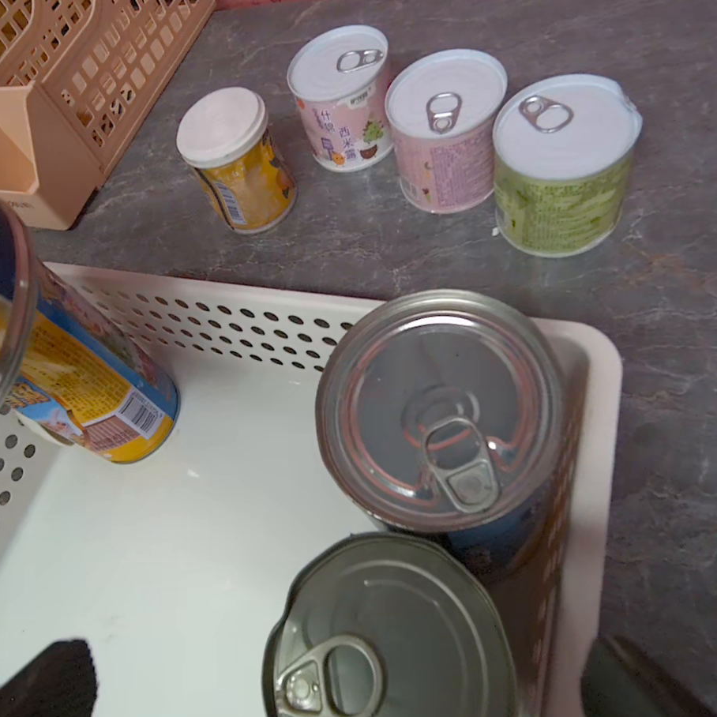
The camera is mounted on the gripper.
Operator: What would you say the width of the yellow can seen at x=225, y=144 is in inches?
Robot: 2.2 in
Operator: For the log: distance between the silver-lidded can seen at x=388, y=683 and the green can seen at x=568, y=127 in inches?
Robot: 10.9 in
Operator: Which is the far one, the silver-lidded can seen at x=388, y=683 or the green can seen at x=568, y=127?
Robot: the green can
